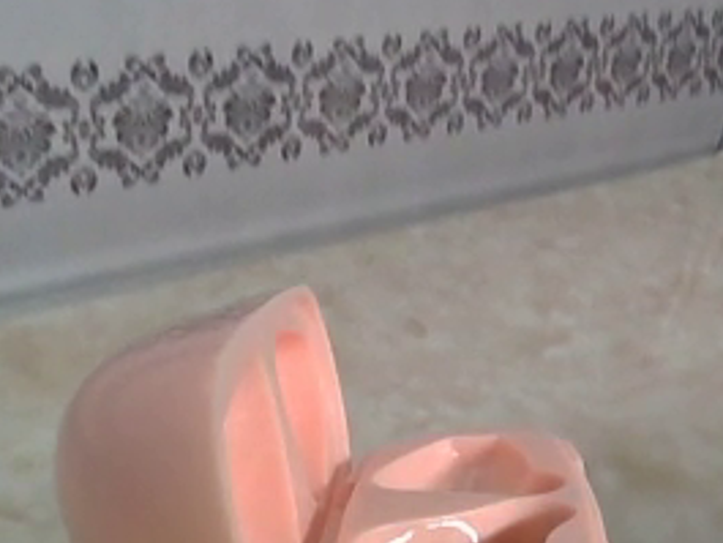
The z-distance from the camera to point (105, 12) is 50.5 cm.
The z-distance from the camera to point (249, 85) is 57.0 cm.
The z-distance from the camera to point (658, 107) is 78.6 cm.
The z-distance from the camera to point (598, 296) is 60.7 cm.
